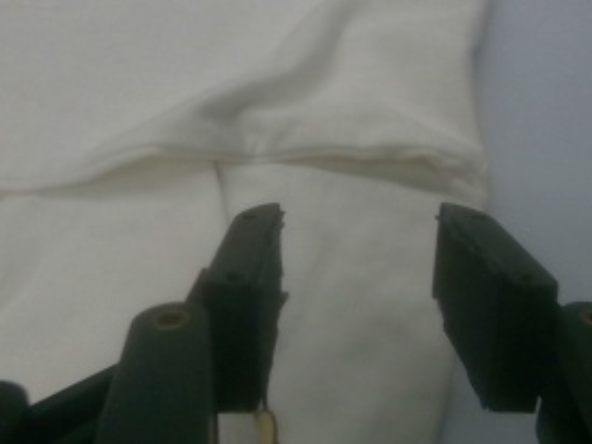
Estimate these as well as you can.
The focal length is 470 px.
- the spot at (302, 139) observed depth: 15.8 cm.
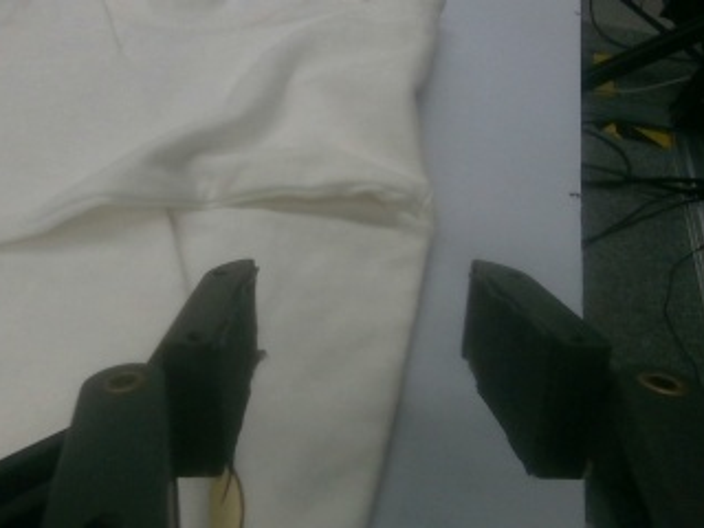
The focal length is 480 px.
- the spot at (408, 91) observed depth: 18.2 cm.
